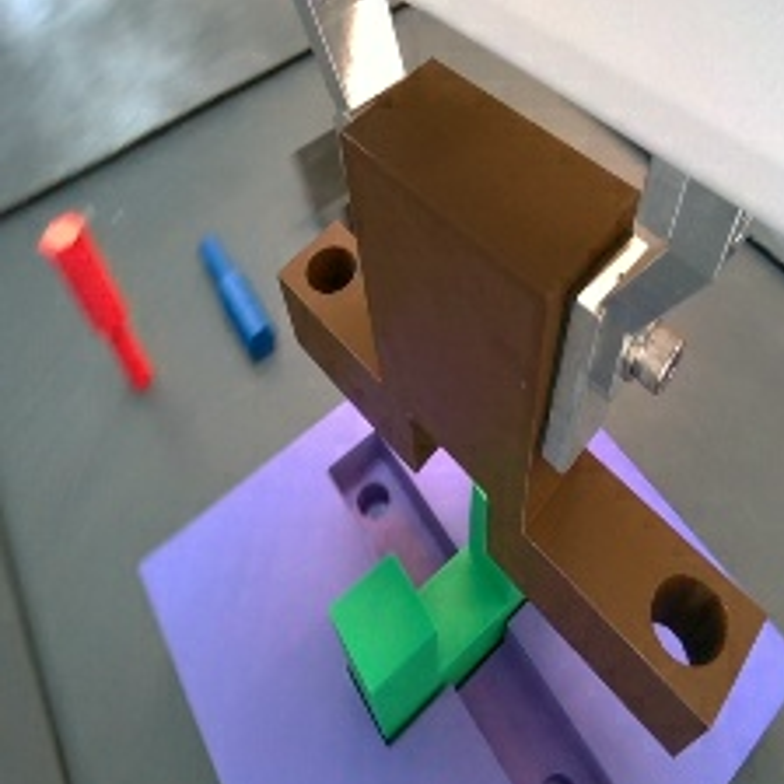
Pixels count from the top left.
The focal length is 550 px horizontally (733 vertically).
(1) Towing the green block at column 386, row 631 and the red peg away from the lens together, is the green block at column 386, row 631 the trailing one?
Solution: yes
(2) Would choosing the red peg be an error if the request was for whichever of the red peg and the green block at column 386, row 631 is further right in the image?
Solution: yes
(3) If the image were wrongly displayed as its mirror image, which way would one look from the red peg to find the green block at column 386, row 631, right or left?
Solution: left
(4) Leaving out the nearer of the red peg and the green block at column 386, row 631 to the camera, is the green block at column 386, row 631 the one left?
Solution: no
